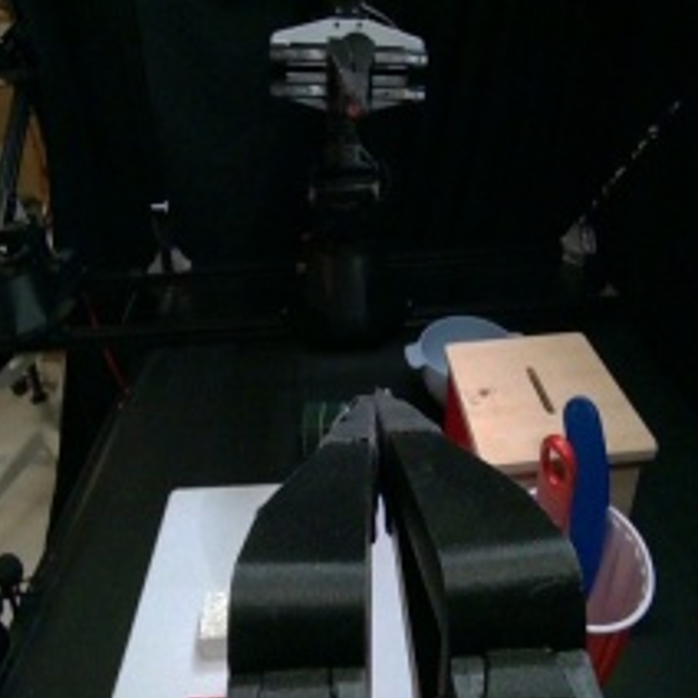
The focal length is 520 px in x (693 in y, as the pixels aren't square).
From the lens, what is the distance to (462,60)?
2.925 feet

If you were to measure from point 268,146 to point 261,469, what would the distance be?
48.6 centimetres

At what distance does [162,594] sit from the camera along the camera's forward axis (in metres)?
0.52

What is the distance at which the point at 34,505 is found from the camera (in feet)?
6.04

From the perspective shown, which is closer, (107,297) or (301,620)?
(301,620)

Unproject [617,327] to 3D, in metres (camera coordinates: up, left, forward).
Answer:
(0.028, -0.464, 0.890)

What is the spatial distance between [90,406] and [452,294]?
695 mm

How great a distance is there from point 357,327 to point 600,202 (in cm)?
51.0

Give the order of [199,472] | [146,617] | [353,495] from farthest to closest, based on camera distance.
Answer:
[199,472], [146,617], [353,495]

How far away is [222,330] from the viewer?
0.90m

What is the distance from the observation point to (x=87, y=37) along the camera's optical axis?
87.4 cm

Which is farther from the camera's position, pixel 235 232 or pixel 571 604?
pixel 235 232

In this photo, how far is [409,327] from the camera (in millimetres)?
903

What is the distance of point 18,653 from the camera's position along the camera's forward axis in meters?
0.47

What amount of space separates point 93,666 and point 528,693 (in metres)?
0.50

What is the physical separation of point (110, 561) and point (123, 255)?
1.915 ft

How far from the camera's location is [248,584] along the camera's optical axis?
0.07m

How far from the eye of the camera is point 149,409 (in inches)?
29.87

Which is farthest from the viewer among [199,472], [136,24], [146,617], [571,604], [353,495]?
[136,24]

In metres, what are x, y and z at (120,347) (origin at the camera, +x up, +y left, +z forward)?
(0.002, 0.398, 0.895)

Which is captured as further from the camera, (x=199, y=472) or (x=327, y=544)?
(x=199, y=472)

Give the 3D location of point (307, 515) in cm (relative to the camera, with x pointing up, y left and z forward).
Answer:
(-2.1, 0.7, 8.6)

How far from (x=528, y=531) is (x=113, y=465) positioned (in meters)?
0.68
